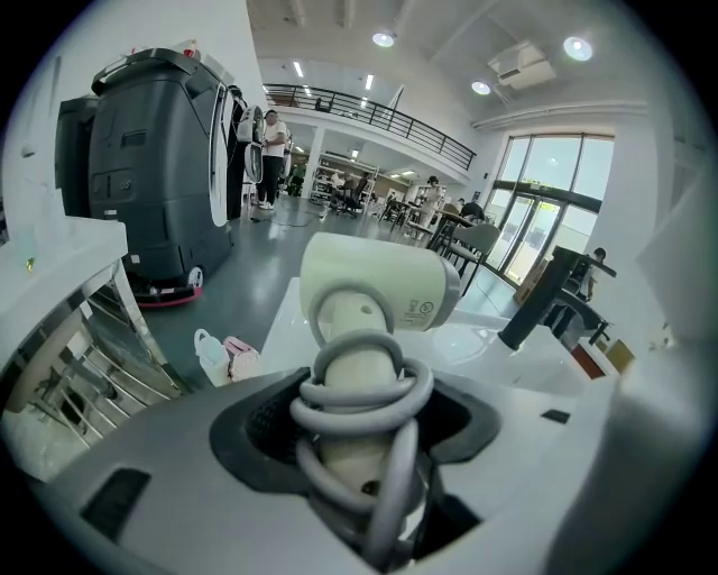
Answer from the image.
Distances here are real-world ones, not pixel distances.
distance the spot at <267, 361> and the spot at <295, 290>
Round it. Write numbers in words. three inches
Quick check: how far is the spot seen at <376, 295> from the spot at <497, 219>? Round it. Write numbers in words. two hundred twenty-five inches
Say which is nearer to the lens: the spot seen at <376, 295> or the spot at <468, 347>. the spot seen at <376, 295>
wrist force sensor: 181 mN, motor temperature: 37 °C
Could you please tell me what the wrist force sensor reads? 181 mN
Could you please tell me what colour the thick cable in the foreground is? The thick cable in the foreground is grey.
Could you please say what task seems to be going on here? No clear task is visible for the robot, though a few people are standing or sitting around a large indoor space.
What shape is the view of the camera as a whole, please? The view is roughly round, with dark, curved corners.
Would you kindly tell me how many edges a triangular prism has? Nine edges
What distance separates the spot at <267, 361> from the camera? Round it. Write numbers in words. five inches
